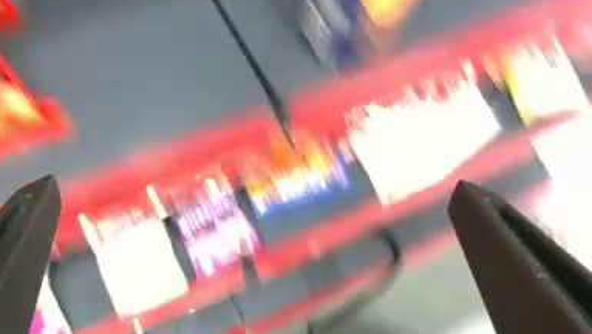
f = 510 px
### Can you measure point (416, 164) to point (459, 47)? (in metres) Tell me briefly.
Point (459, 47) lies at a distance from point (416, 164) of about 0.431 metres.

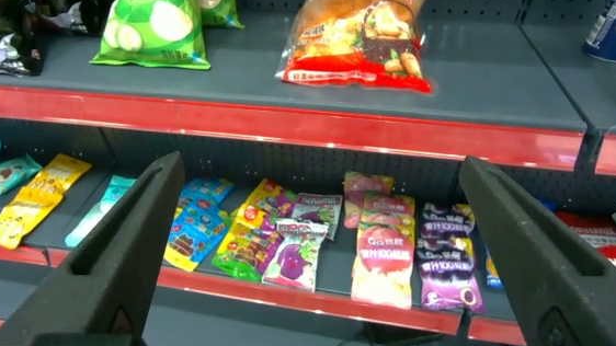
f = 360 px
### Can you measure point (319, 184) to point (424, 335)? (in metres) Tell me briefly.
Point (424, 335) lies at a distance from point (319, 184) of about 0.497 metres.

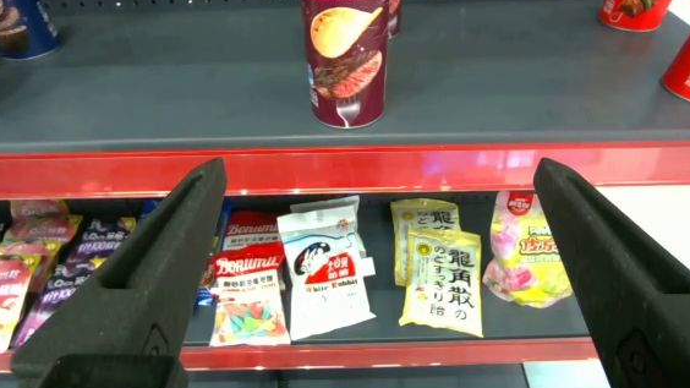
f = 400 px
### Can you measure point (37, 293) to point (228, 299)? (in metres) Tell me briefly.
Point (228, 299) lies at a distance from point (37, 293) of about 0.350 metres.

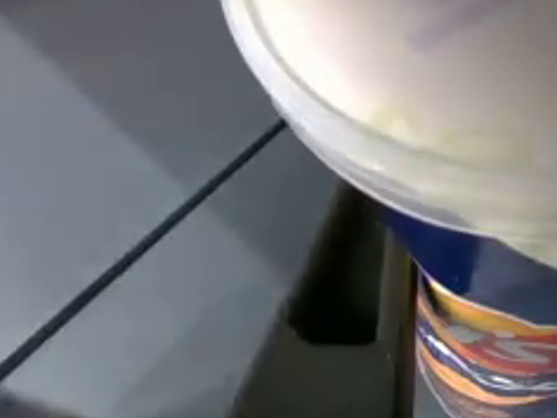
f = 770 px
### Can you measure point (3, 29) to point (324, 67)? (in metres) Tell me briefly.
Point (324, 67) lies at a distance from point (3, 29) of about 0.390 metres.

